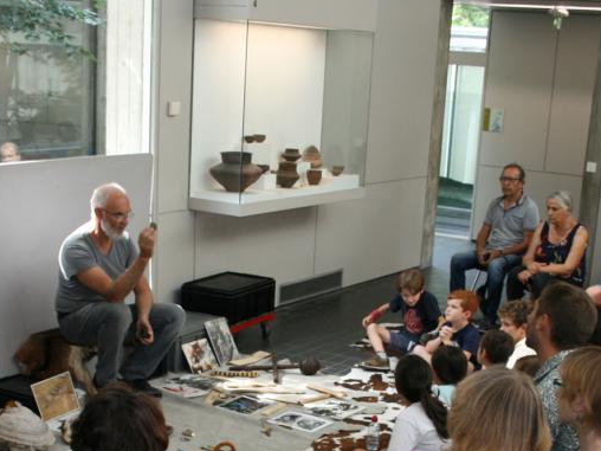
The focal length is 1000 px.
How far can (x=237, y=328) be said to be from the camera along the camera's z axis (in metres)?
7.79

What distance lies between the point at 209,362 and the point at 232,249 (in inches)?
60.6

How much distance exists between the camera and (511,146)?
13129 mm

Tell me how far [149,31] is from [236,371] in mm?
2612

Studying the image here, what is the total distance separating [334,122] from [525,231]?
79.5 inches

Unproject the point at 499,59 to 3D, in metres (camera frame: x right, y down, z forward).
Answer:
(2.59, -2.15, 13.14)

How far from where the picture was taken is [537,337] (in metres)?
4.41

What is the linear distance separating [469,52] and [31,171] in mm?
8603

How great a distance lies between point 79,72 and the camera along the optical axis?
23.4ft

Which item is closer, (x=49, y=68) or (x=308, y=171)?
(x=49, y=68)

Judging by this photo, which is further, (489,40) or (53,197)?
(489,40)

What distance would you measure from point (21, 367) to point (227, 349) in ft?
5.18

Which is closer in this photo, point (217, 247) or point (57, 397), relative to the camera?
point (57, 397)

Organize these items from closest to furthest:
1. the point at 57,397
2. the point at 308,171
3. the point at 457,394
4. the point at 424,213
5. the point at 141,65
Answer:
the point at 457,394 < the point at 57,397 < the point at 141,65 < the point at 308,171 < the point at 424,213

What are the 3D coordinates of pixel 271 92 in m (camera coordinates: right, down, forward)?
(-0.25, -1.14, 8.64)

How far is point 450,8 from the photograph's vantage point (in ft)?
36.8

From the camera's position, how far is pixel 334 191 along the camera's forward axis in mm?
9275

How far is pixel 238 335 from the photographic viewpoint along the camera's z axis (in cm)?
820

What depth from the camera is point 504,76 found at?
13.1 m

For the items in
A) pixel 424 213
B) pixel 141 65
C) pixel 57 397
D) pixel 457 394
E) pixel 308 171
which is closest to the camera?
pixel 457 394

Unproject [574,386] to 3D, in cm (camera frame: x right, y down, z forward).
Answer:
(95, 56, 353)

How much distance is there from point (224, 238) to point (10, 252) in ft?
7.70

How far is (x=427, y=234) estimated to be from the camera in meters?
11.6
